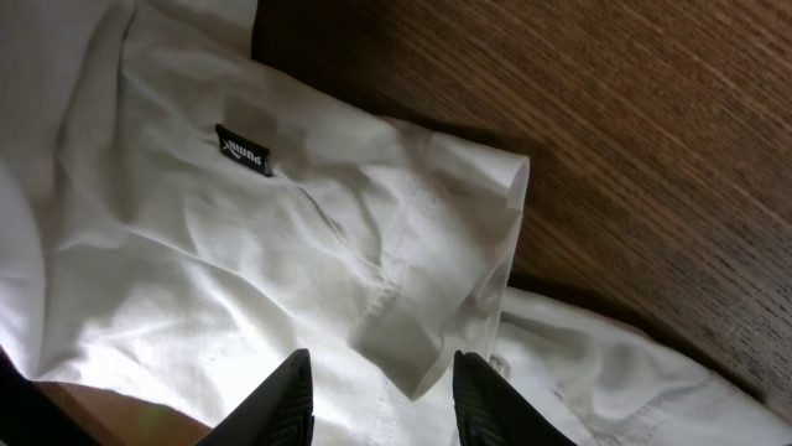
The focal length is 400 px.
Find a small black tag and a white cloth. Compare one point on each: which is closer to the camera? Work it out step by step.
Small black tag: at (240, 149), depth ≈ 11.2 cm
White cloth: at (191, 266), depth ≈ 13.7 cm
Depths: 11.2 < 13.7
Answer: small black tag
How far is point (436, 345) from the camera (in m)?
0.107
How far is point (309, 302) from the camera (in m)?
0.122
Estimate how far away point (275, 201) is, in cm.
11.8
